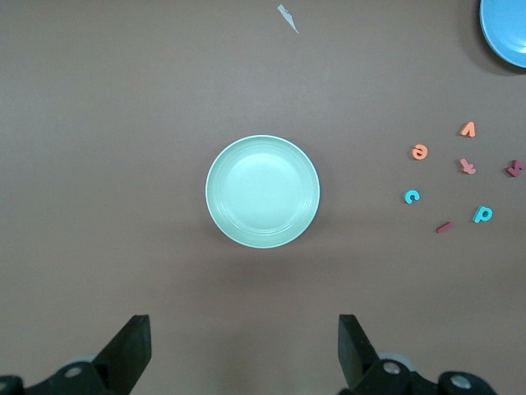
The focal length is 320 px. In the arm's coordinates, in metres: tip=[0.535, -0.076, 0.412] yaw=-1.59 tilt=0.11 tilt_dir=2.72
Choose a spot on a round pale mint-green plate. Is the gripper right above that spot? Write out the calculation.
Round pale mint-green plate: pixel (261, 181)
Going straight down, the gripper lands at: (269, 191)
Error right in the picture ≈ -0.014 m
Error up in the picture ≈ 0.019 m
Picture right, in the arm's axes = (cos(yaw), sin(yaw)) = (cos(-1.59), sin(-1.59)) = (-0.019, -1.000)
Picture up, in the arm's axes = (-sin(yaw), cos(yaw)) = (1.000, -0.019)
Move = error right * picture right + error up * picture up = -0.014 * (-0.019, -1.000) + 0.019 * (1.000, -0.019) = (0.019, 0.014) m
New position = tip + move = (0.535, -0.076) + (0.019, 0.014) = (0.554, -0.062) m
Distance to move = sqrt(0.019^2 + 0.014^2) = 0.024 m
Lined up (within 0.02 m)? 0.024 >= 0.02, so no
